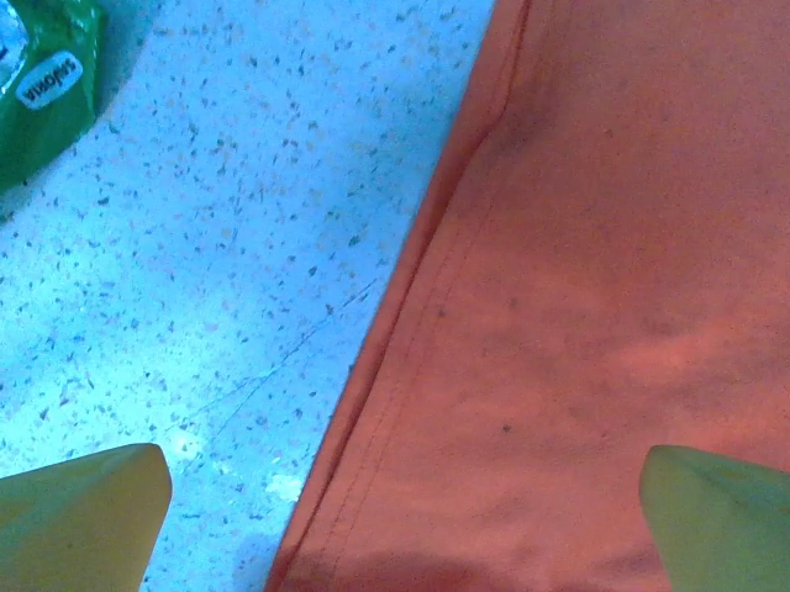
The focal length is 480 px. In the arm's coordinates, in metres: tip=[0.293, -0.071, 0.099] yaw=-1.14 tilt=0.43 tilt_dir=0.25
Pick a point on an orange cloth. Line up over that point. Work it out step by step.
Orange cloth: pixel (585, 311)
Spot straight below the gripper: (384, 375)
Offset right in the picture ≈ 0.077 m
Offset up in the picture ≈ 0.023 m
Picture right, in the arm's axes = (cos(yaw), sin(yaw)) = (cos(-1.14), sin(-1.14)) = (0.418, -0.909)
Picture up, in the arm's axes = (-sin(yaw), cos(yaw)) = (0.909, 0.418)
Move = offset right × picture right + offset up × picture up = 0.077 × (0.418, -0.909) + 0.023 × (0.909, 0.418) = (0.053, -0.060) m
Goal = tip + move = (0.293, -0.071) + (0.053, -0.060) = (0.346, -0.131) m
Distance to move = √(0.053² + (-0.060)²) = 0.080 m
Lined up before moving (within 0.02 m)? 0.080 ≥ 0.02, so no
